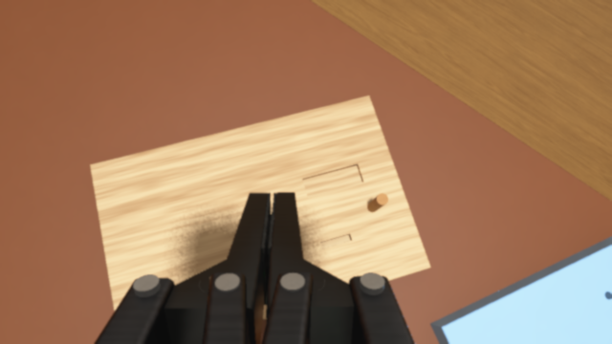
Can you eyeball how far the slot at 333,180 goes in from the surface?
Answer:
0.4 centimeters
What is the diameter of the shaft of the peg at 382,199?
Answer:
0.7 centimeters
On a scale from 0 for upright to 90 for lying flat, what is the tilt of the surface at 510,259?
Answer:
90°
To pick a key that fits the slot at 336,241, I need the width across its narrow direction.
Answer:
0.4 centimeters
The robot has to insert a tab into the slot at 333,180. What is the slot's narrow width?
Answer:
1.3 centimeters
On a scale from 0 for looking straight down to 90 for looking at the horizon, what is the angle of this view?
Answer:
15°
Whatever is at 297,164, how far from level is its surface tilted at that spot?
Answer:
0°
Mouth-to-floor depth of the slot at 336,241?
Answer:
0.6 centimeters
